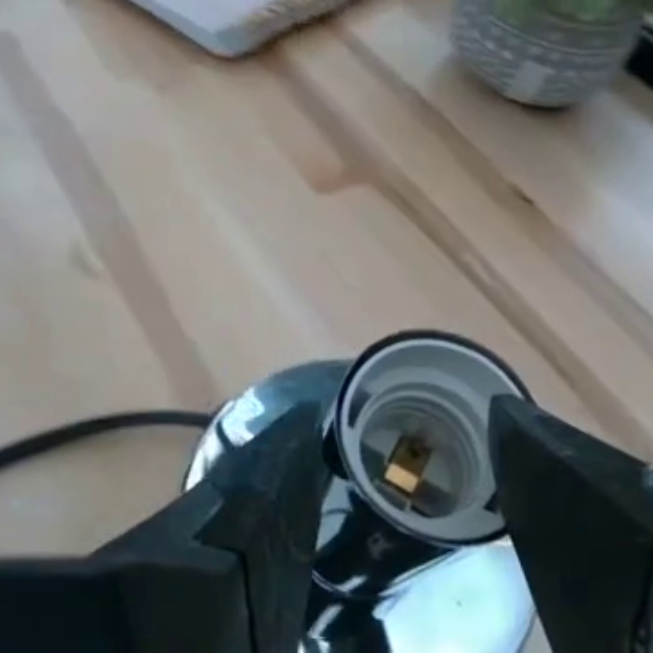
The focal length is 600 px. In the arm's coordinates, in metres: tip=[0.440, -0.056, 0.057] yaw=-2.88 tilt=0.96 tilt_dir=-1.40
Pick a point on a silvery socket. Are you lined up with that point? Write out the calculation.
Silvery socket: at (410, 445)
Where the gripper would land if lowered straight down: (404, 450)
Gap right in the picture ≈ 0.001 m
Gap up in the picture ≈ 0.002 m
Picture right, in the arm's axes = (cos(yaw), sin(yaw)) = (cos(-2.88), sin(-2.88)) = (-0.966, -0.259)
Picture up, in the arm's axes = (-sin(yaw), cos(yaw)) = (0.259, -0.966)
Move = gap right × picture right + gap up × picture up = 0.001 × (-0.966, -0.259) + 0.002 × (0.259, -0.966) = (0.000, -0.002) m
Goal = tip + move = (0.440, -0.056) + (0.000, -0.002) = (0.440, -0.058) m
Length of the move = √(0.000² + (-0.002)²) = 0.002 m
Lined up (within 0.02 m)? 0.002 < 0.02, so yes
